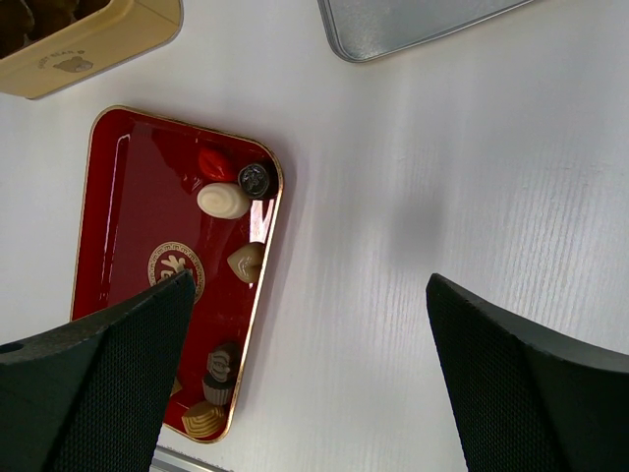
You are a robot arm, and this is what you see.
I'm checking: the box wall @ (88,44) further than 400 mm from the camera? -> No.
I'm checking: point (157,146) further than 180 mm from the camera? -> Yes.
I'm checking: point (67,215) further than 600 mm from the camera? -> No.
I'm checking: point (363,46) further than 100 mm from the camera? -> Yes.
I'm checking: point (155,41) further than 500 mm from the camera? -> No.
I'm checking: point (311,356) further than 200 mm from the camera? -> Yes.
